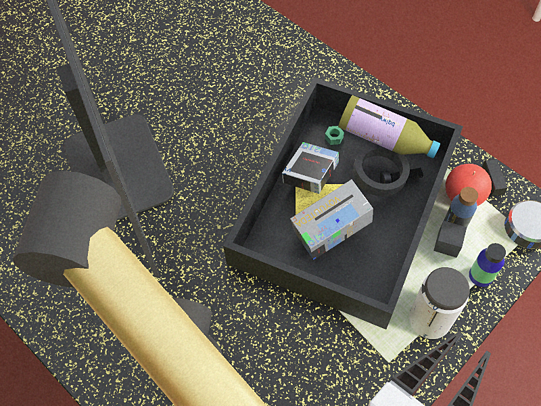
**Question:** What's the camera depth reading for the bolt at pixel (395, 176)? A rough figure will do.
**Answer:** 1231 millimeters, roughly.

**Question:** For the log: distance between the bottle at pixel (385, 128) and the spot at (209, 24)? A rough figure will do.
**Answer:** roughly 524 millimeters

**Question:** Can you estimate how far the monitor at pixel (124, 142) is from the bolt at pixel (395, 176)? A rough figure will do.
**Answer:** The distance is about 532 millimeters.

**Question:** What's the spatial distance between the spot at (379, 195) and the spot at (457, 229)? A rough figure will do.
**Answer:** Close to 149 millimeters.

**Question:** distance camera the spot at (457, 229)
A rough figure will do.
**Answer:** I'd say 1158 millimeters.

